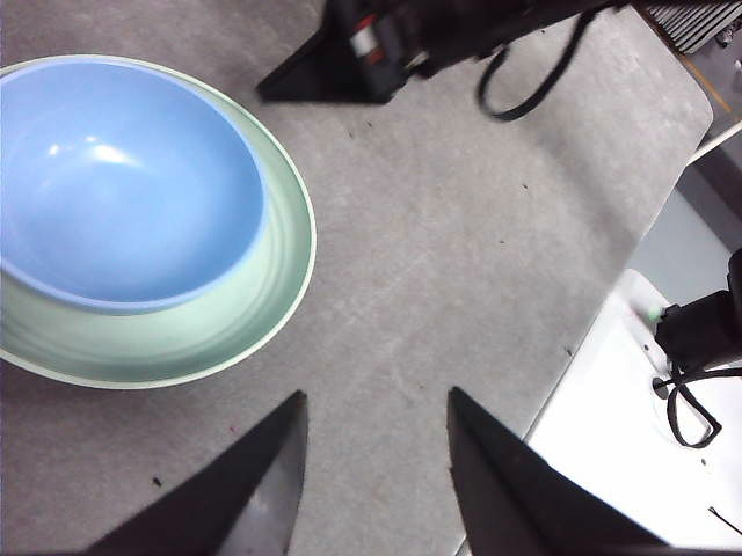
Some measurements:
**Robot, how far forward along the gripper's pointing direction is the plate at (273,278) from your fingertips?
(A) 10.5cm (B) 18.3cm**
B

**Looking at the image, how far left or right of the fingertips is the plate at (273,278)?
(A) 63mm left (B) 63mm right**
A

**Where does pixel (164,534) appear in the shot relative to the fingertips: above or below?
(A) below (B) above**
A

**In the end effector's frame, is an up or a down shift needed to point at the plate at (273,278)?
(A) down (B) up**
A

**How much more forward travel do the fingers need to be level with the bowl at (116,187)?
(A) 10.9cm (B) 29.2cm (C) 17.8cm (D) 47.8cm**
C

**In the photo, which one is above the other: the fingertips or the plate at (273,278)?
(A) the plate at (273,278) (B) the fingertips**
A

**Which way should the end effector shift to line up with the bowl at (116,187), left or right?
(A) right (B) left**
B

